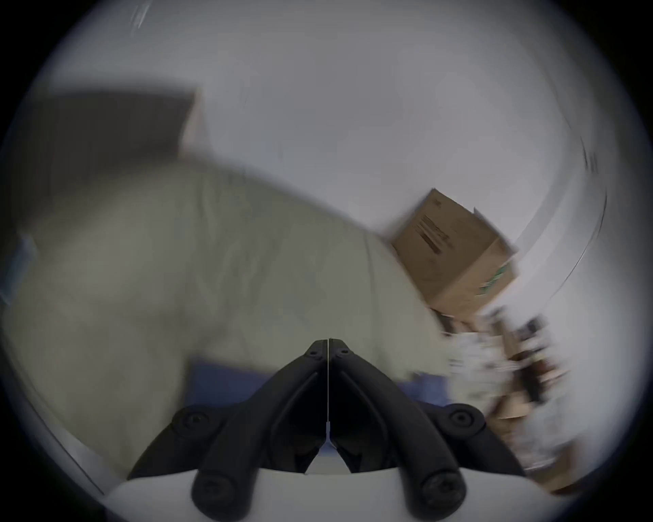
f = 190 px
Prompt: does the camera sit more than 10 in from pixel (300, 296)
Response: Yes

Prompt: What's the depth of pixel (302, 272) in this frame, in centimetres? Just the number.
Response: 48.8

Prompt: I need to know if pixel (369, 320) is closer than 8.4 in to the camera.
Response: No

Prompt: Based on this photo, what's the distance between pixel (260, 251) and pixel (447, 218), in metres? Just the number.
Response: 0.994

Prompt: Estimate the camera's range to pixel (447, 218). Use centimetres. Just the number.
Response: 93.4

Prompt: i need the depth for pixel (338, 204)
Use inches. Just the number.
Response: 45.1

